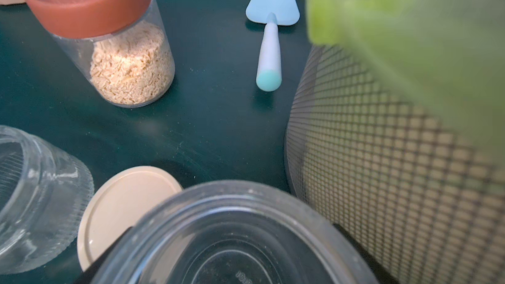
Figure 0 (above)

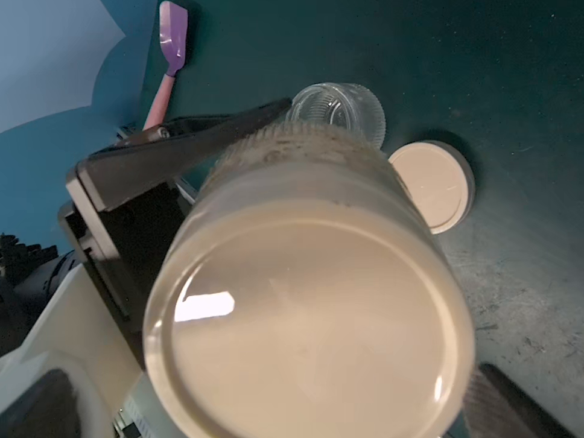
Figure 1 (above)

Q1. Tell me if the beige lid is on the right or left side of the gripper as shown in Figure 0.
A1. Left.

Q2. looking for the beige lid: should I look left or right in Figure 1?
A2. Right.

